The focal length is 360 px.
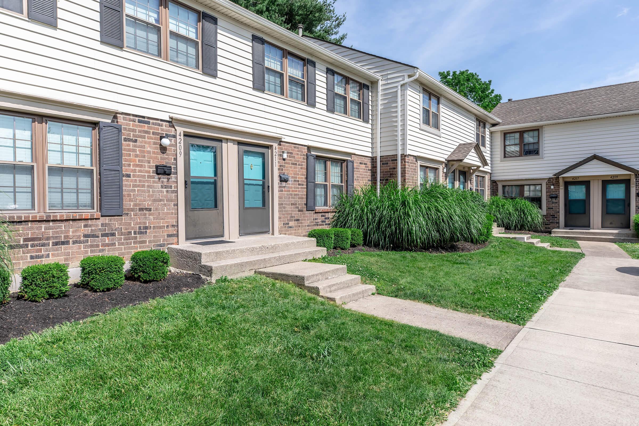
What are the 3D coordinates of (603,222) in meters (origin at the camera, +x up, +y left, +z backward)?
(-0.40, -11.79, -15.02)

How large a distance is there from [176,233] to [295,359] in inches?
171

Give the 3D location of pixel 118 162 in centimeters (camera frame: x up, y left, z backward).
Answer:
(81, 323, -581)

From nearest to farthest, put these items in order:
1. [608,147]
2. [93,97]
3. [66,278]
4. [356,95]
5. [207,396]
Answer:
[207,396]
[66,278]
[93,97]
[356,95]
[608,147]

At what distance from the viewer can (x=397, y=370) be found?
10.0ft

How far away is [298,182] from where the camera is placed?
928 centimetres

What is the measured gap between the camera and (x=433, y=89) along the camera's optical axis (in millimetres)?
12742

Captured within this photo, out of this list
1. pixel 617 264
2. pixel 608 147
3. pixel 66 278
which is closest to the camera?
pixel 66 278

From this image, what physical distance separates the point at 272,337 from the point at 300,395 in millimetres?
956

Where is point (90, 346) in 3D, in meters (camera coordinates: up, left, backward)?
(-1.17, 2.01, -3.18)

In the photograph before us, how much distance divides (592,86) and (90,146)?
2164 centimetres

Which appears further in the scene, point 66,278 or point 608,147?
point 608,147

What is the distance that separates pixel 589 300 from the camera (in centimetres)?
549

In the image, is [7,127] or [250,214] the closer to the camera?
[7,127]

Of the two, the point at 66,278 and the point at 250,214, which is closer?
the point at 66,278

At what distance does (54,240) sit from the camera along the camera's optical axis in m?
5.18

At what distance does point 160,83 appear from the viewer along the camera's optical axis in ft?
21.3

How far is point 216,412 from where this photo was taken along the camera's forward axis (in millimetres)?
2391

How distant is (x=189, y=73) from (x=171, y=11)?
1.10 m

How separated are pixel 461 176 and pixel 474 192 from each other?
2977 millimetres

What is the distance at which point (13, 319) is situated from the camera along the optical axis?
12.6 feet

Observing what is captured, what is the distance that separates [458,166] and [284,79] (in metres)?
8.63

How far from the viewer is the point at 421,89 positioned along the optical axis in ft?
39.9
